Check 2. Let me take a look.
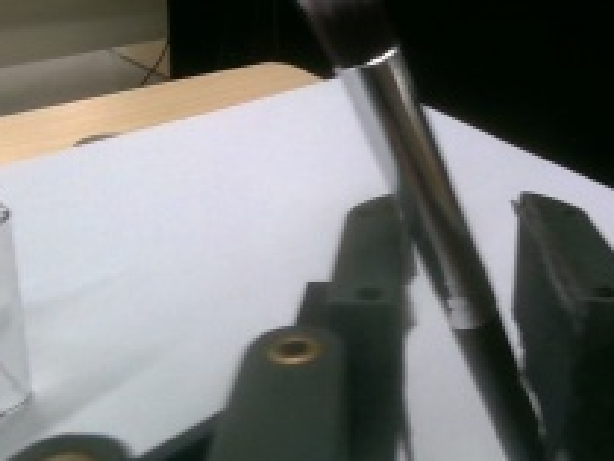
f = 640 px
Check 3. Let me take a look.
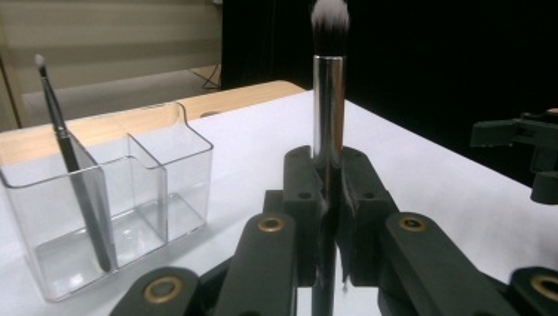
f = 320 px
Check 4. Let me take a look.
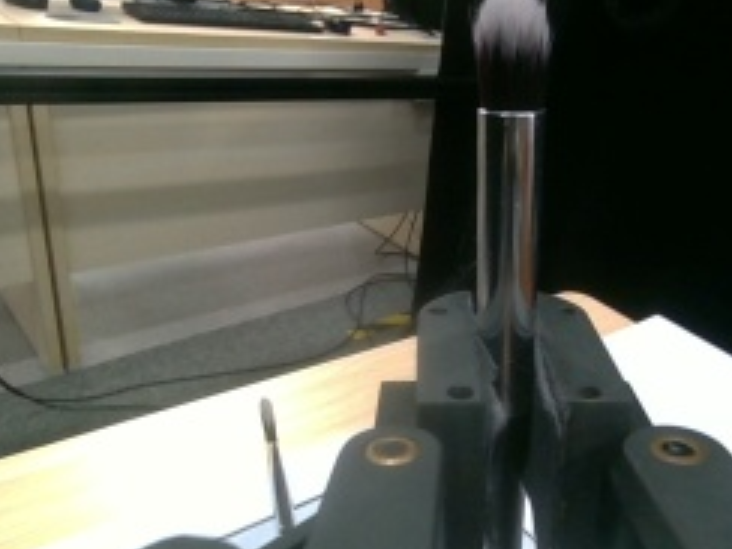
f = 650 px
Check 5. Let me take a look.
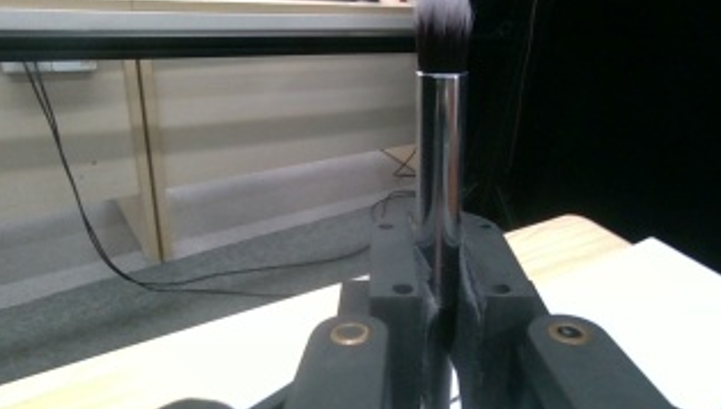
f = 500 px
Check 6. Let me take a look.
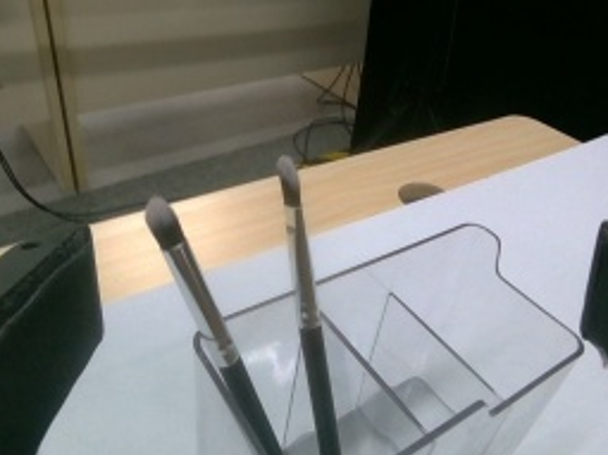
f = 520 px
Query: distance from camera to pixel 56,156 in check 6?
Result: 137.8 cm
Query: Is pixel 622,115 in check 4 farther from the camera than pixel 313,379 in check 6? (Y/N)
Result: Y
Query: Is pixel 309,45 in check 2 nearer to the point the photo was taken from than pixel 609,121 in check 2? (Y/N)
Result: N
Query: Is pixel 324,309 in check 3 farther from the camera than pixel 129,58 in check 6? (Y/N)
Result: N
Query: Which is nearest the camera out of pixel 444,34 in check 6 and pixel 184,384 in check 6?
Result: pixel 184,384 in check 6
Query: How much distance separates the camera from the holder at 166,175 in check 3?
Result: 23.6 cm
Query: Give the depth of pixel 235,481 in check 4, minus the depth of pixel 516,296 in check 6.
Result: 17.7 cm
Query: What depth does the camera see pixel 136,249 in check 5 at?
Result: 155.1 cm
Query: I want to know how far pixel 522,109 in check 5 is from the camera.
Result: 138.1 cm
